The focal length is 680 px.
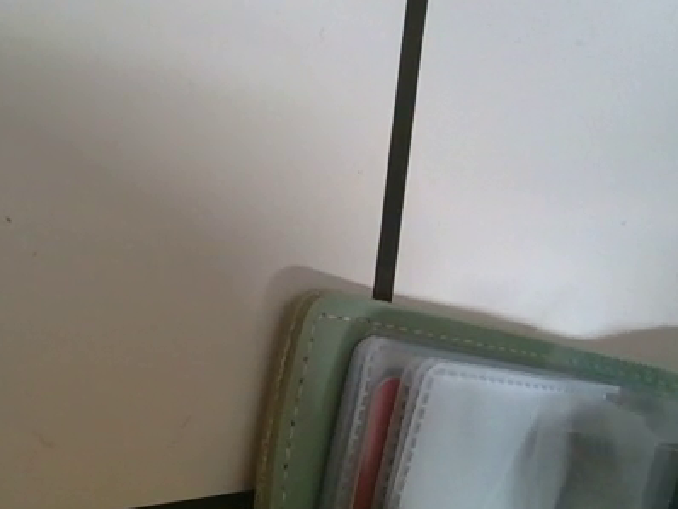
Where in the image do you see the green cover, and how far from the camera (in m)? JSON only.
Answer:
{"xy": [310, 382], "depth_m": 0.093}

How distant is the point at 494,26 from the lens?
0.11 m

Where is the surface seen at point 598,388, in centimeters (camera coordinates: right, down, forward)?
(4.7, 2.5, 12.3)

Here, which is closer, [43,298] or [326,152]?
[43,298]

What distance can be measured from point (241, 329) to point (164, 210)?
0.063 feet

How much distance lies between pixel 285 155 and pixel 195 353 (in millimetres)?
29

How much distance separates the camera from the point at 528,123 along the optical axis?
0.12 m

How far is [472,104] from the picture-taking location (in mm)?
110

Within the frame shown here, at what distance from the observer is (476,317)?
116 mm

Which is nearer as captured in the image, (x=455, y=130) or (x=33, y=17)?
(x=33, y=17)

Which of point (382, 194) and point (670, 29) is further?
point (670, 29)

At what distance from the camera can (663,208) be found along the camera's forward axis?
0.15 metres

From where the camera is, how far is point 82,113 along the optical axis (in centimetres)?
7.5

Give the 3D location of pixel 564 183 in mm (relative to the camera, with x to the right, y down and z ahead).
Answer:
(41, -13, 127)

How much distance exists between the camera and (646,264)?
14.6 cm

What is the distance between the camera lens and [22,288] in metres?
0.07

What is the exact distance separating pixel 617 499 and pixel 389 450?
5.7 cm

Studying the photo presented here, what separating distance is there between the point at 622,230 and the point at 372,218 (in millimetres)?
65
